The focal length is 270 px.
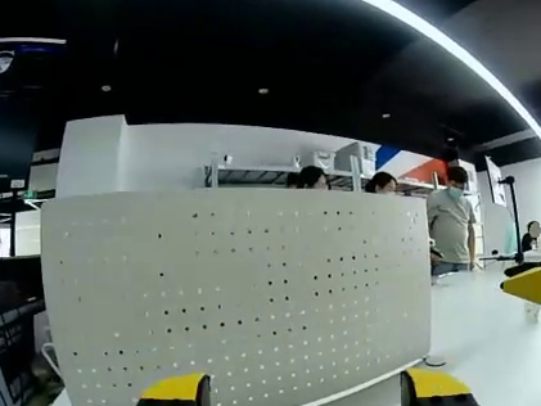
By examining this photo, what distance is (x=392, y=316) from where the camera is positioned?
1.479ft

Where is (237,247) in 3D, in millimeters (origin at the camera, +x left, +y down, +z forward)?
(48, 61, 379)

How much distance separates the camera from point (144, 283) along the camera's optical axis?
327 mm

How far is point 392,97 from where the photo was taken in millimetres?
3020

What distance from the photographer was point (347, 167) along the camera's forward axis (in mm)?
3042

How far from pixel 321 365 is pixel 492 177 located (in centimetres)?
195.0

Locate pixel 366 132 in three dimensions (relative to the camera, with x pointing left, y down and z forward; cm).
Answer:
(-135.2, -105.1, 368.7)

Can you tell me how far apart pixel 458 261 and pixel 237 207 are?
2.257 m

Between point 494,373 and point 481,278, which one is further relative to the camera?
point 481,278

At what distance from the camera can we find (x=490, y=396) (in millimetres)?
247

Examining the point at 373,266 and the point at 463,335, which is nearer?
the point at 373,266

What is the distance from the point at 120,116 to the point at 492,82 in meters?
3.852

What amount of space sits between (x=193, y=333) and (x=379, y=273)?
0.337m

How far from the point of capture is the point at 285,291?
1.281 feet

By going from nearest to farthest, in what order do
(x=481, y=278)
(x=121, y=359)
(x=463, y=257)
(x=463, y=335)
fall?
(x=121, y=359), (x=463, y=335), (x=481, y=278), (x=463, y=257)

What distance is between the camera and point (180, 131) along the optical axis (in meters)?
2.915

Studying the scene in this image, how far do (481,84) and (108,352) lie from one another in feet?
13.347

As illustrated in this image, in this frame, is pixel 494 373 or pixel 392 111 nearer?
pixel 494 373

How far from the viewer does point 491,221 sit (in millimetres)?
3887

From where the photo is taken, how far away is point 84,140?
7.633 ft

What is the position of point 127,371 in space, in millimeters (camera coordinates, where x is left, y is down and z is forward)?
(211, 222, 290)

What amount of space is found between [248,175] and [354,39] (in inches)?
68.09

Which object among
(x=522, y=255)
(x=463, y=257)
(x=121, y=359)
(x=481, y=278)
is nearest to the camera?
(x=121, y=359)
